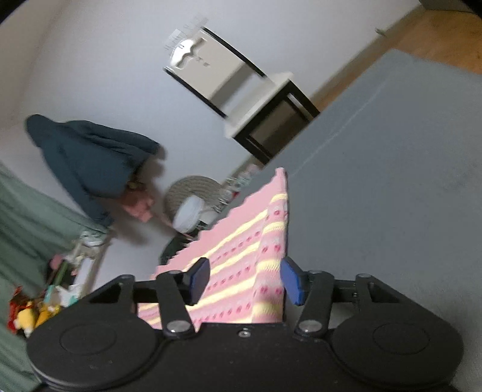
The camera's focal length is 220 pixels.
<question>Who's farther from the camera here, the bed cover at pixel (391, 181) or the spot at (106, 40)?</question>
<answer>the spot at (106, 40)</answer>
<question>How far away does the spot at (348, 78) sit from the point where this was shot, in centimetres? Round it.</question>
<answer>roughly 117 centimetres</answer>
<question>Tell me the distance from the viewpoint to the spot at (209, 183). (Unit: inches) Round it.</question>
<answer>roughly 62 inches</answer>
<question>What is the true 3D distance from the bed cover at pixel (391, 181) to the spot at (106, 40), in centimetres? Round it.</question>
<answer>roughly 159 centimetres</answer>
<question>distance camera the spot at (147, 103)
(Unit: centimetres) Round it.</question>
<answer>roughly 119 centimetres</answer>
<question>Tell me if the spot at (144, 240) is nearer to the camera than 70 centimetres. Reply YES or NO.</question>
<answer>NO</answer>
